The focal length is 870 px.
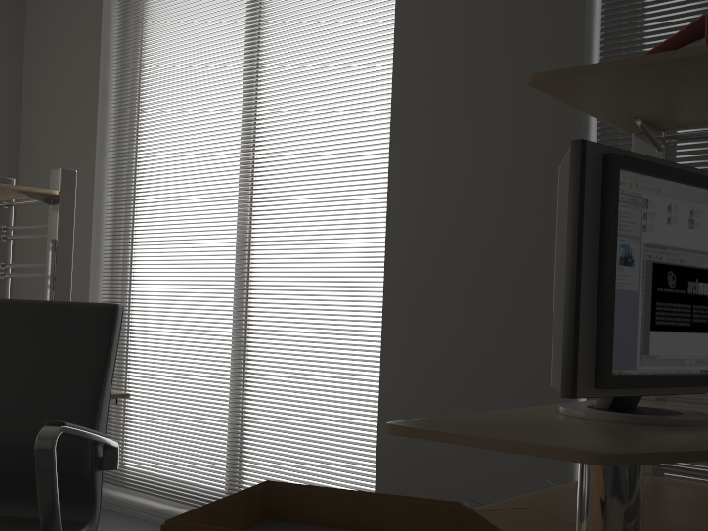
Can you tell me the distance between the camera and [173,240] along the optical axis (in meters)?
4.33

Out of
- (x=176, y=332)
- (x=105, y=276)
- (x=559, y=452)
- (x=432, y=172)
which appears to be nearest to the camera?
(x=559, y=452)

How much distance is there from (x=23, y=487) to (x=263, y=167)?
2.15 metres

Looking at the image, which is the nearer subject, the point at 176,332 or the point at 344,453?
the point at 344,453

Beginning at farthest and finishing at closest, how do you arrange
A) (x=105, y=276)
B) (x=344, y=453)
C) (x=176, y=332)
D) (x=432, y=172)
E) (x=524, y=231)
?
(x=105, y=276), (x=176, y=332), (x=344, y=453), (x=432, y=172), (x=524, y=231)

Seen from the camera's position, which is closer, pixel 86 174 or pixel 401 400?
pixel 401 400

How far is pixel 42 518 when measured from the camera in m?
1.83

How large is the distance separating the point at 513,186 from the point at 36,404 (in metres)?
1.74

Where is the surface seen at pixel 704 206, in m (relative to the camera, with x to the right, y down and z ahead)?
(0.58, -0.10, 1.44)

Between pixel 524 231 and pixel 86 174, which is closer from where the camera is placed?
pixel 524 231

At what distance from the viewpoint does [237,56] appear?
13.6 ft

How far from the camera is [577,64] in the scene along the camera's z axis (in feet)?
9.63

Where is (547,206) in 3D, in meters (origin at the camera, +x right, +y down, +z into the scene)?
(0.66, -0.20, 2.96)

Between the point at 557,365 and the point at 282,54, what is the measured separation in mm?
2936

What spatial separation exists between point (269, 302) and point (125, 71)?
5.57ft

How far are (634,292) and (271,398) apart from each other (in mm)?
2680

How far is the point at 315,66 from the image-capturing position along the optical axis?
3.84 meters

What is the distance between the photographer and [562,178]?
1.30 m

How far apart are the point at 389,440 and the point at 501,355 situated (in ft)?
1.94

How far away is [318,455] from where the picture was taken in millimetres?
3636

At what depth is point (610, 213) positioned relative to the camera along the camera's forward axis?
1.27m

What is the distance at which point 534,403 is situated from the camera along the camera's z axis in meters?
2.94

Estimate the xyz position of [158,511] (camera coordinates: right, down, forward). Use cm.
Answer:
(-95, 120, 417)
